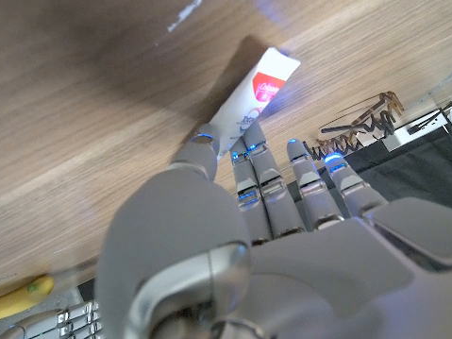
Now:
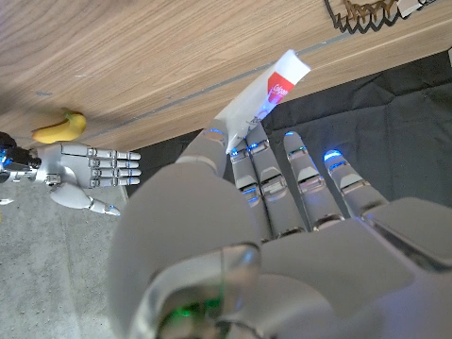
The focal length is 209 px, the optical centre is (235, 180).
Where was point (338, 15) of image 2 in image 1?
[312, 148]
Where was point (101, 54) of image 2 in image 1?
[91, 230]
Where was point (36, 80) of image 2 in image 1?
out of view
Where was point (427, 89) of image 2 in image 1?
[375, 166]
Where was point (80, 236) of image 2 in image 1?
out of view
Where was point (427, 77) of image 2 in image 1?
[372, 158]
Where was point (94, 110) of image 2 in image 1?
[66, 265]
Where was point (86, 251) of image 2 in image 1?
out of view
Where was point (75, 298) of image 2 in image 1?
out of view
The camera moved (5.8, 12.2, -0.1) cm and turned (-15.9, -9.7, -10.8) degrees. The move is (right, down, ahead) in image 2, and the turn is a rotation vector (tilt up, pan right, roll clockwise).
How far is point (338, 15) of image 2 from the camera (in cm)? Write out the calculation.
In image 1: (312, 148)
Lens distortion: small, but non-square pixels can throw off triangulation
Depth ≈ 33.6 cm
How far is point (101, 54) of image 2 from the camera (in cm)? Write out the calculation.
In image 1: (91, 230)
Lens distortion: small, but non-square pixels can throw off triangulation
Depth ≈ 31.9 cm
